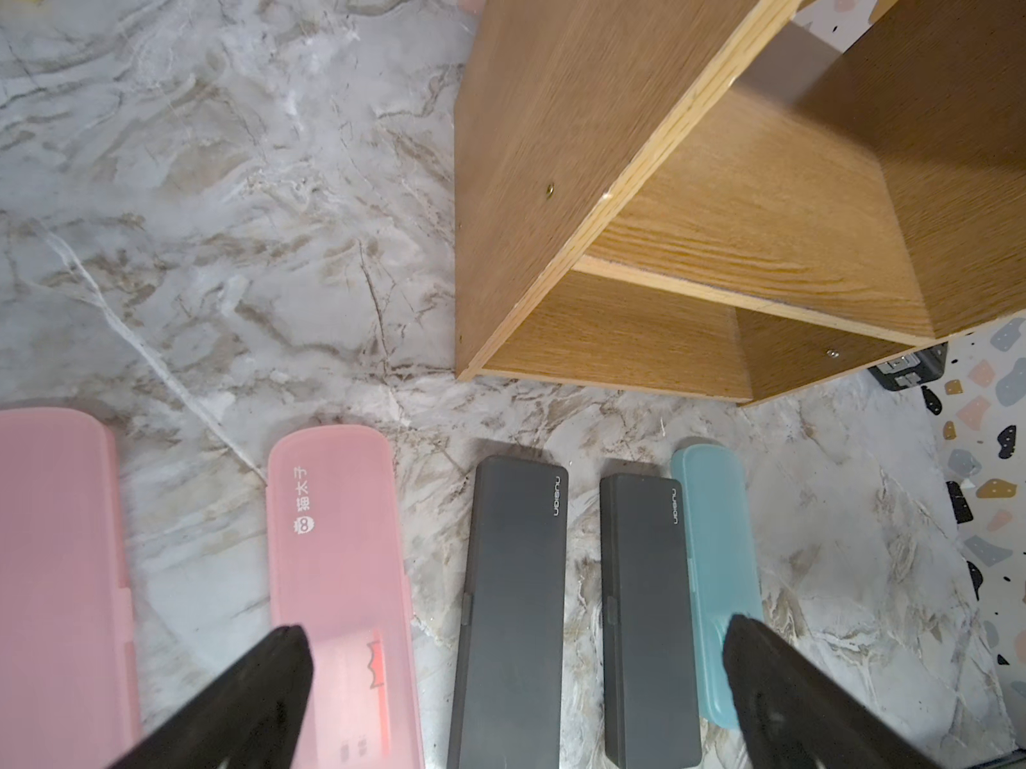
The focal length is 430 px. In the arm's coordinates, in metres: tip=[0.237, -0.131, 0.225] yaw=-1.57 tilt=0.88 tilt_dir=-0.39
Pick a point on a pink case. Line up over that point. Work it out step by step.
Pink case: at (339, 586)
Going straight down, the gripper lands at: (384, 588)
Error right in the picture ~ -0.027 m
Error up in the picture ~ 0.002 m
Picture right, in the arm's axes = (cos(yaw), sin(yaw)) = (cos(-1.57), sin(-1.57)) = (0.001, -1.000)
Picture up, in the arm's axes = (-sin(yaw), cos(yaw)) = (1.000, 0.001)
Move = error right * picture right + error up * picture up = -0.027 * (0.001, -1.000) + 0.002 * (1.000, 0.001) = (0.002, 0.027) m
Goal = tip + move = (0.237, -0.131) + (0.002, 0.027) = (0.239, -0.104) m
Distance to move = sqrt(0.002**2 + 0.027**2) = 0.027 m
Already lined up (within 0.02 m)? 0.027 >= 0.02, so no
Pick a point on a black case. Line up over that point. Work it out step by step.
Black case: at (510, 650)
Going straight down, the gripper lands at: (384, 588)
Error right in the picture ~ 0.080 m
Error up in the picture ~ -0.036 m
Picture right, in the arm's axes = (cos(yaw), sin(yaw)) = (cos(-1.57), sin(-1.57)) = (0.001, -1.000)
Picture up, in the arm's axes = (-sin(yaw), cos(yaw)) = (1.000, 0.001)
Move = error right * picture right + error up * picture up = 0.080 * (0.001, -1.000) + (-0.036) * (1.000, 0.001) = (-0.036, -0.080) m
Goal = tip + move = (0.237, -0.131) + (-0.036, -0.080) = (0.201, -0.211) m
Distance to move = sqrt((-0.036)**2 + (-0.080)**2) = 0.088 m
Already lined up (within 0.02 m)? 0.088 >= 0.02, so no
